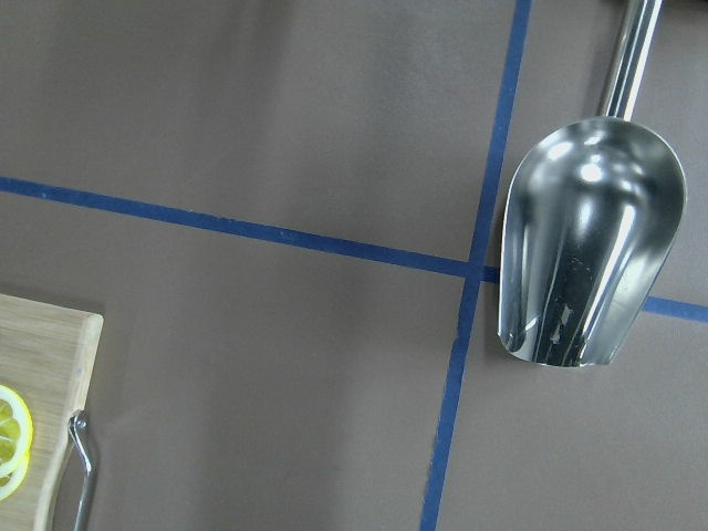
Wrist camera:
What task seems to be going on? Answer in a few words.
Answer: Unclear; no action is visible
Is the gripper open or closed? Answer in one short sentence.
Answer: No gripper can be clearly seen, so it's not possible to tell.
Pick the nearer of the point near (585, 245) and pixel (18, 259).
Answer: the point near (585, 245)
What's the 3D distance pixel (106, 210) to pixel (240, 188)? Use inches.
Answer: 3.6 inches
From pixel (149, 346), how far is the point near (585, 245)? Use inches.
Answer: 10.9 inches
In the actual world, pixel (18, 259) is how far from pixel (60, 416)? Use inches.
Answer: 4.3 inches
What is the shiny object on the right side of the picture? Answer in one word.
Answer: Scoop
